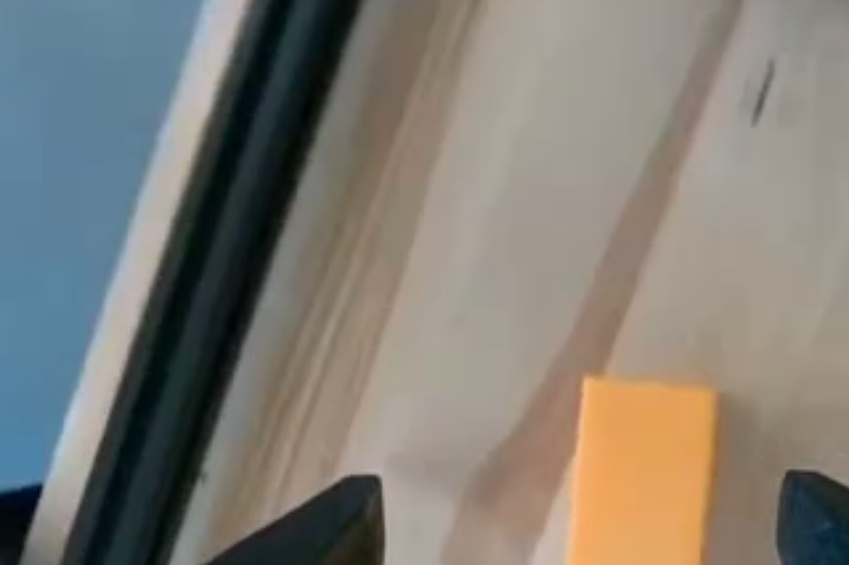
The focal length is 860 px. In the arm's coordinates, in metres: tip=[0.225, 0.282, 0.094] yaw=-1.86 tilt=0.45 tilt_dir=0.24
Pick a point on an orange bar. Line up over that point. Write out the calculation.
Orange bar: pixel (640, 515)
Where the gripper would land: (652, 471)
Error right in the picture ~ -0.002 m
Error up in the picture ~ -0.010 m
Picture right, in the arm's axes = (cos(yaw), sin(yaw)) = (cos(-1.86), sin(-1.86)) = (-0.285, -0.958)
Picture up, in the arm's axes = (-sin(yaw), cos(yaw)) = (0.958, -0.285)
Move = error right * picture right + error up * picture up = -0.002 * (-0.285, -0.958) + (-0.010) * (0.958, -0.285) = (-0.009, 0.005) m
New position = tip + move = (0.225, 0.282) + (-0.009, 0.005) = (0.216, 0.287) m
Distance to move = sqrt((-0.009)**2 + 0.005**2) = 0.010 m
Lined up before moving (within 0.02 m)? 0.010 < 0.02, so yes
